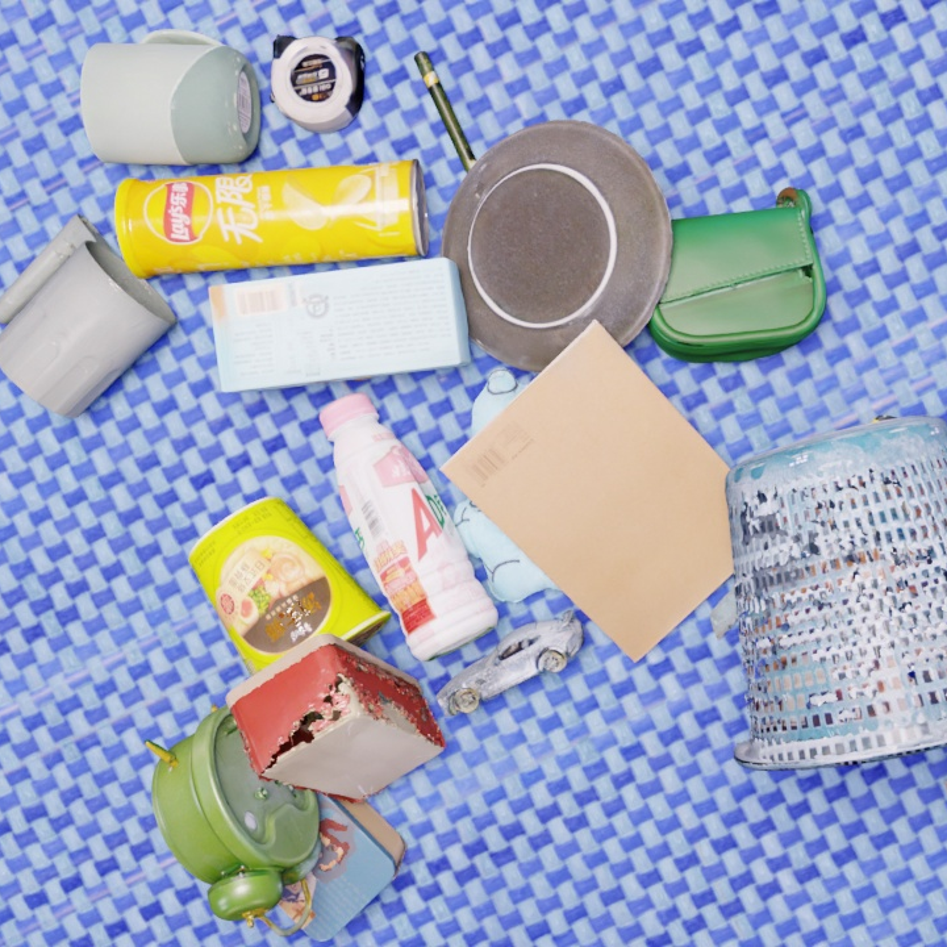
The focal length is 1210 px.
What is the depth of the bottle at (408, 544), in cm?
87.3
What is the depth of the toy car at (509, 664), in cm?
88.6
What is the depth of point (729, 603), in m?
0.884
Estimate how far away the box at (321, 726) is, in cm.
82.8
